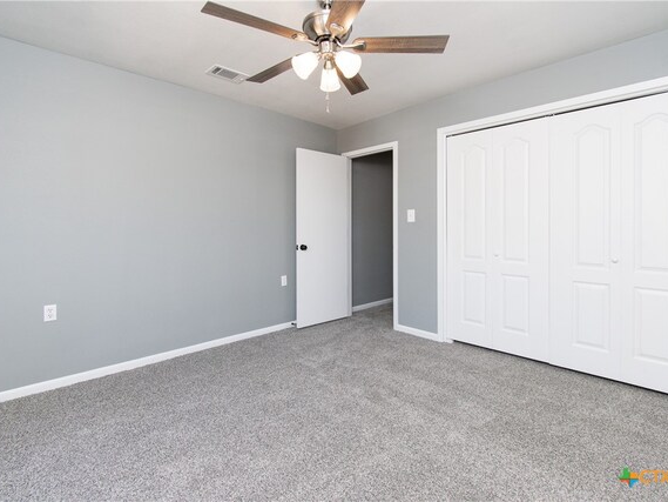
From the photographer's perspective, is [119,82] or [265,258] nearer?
[119,82]

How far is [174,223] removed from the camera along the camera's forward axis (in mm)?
3156

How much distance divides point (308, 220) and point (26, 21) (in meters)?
2.60

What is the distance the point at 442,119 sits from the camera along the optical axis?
336 cm

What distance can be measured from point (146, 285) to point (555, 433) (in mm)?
3056

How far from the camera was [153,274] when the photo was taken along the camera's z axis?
10.0 feet

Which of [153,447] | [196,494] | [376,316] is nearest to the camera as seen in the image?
[196,494]

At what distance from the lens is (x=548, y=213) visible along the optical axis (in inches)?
109

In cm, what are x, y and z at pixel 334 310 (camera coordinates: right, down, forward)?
(0, 72, 427)

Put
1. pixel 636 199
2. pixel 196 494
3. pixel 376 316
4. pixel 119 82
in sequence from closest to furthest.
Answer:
pixel 196 494 < pixel 636 199 < pixel 119 82 < pixel 376 316

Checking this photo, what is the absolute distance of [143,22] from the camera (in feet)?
7.24

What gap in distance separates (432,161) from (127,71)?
107 inches

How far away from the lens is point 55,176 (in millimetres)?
2567

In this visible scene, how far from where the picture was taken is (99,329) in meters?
2.78

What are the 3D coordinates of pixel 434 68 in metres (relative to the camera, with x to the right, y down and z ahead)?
(0.79, -1.42, 2.76)

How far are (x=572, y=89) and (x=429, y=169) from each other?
1.28 meters

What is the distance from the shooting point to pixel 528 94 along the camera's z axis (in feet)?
9.21

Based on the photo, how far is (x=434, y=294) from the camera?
350 cm

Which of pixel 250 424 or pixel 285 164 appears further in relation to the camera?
pixel 285 164

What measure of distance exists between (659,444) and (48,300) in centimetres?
379

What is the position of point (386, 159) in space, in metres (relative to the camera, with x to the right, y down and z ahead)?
(0.77, -1.32, 5.12)

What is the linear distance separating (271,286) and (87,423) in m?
2.04

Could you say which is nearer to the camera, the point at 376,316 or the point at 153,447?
the point at 153,447
